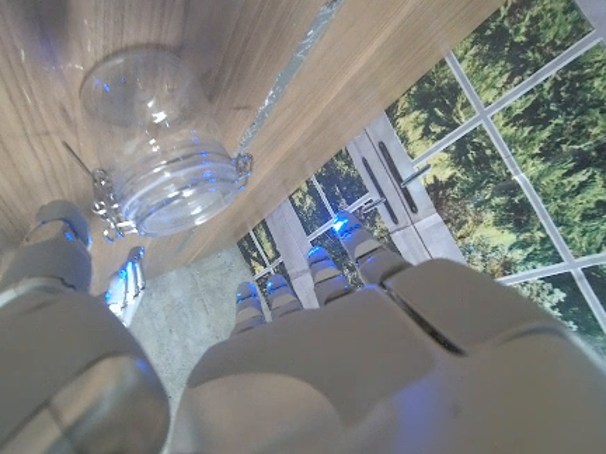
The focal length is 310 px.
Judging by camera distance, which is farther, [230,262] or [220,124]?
[230,262]

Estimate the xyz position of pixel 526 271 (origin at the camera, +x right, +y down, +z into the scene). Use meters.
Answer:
(0.290, 0.053, 0.431)

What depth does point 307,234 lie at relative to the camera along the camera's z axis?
2.496 ft

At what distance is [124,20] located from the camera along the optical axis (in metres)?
0.155

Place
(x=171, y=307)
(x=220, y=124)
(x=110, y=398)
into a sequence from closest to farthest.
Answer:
(x=110, y=398) < (x=220, y=124) < (x=171, y=307)

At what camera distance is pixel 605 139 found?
1.125 ft

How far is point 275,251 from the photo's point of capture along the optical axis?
89.4 centimetres

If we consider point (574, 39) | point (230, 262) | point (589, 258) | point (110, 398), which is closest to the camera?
point (110, 398)

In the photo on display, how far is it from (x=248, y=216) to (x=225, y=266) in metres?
0.330

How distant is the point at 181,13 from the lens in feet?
0.554

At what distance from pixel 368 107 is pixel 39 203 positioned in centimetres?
41.0

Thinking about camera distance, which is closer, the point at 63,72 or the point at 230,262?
the point at 63,72

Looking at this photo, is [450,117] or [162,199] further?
[450,117]

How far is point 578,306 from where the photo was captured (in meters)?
0.399

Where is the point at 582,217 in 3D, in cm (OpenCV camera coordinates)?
(31.0, -0.9, 37.3)

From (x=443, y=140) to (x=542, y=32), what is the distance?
0.142m

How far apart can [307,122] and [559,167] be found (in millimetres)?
291

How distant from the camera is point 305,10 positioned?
0.712ft

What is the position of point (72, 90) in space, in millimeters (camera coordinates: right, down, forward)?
(-135, -73, 175)

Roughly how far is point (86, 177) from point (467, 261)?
495mm

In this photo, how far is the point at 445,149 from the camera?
46.3 centimetres

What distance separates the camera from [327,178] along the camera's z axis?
0.652 m

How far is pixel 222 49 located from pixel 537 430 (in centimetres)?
23.0
